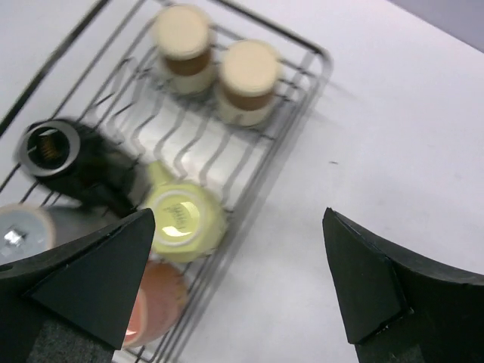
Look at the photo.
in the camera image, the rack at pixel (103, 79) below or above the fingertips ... above
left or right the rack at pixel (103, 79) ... left
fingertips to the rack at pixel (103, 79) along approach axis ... 29.1cm
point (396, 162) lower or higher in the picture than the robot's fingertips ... higher
